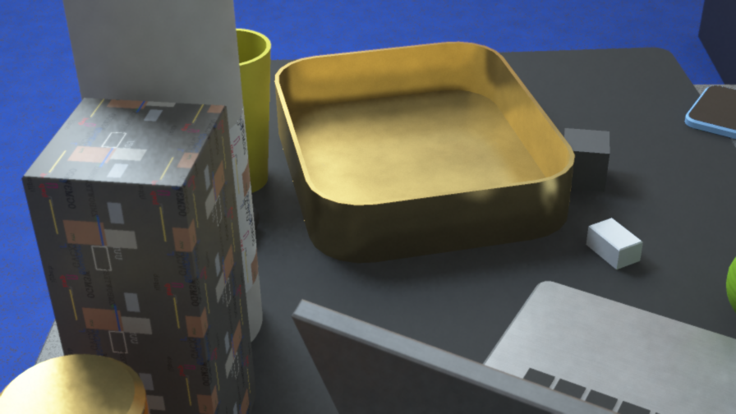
Please tell me the depth of the block near (614, 243) as seen from the camera.
0.705m.
I need the actual distance from the tray near (419, 149) to the box near (148, 249), not the on-screen one.
0.409m.
Ranking the box near (148, 249) and the tray near (419, 149) by distance from the camera, which comes out farther?
The tray.
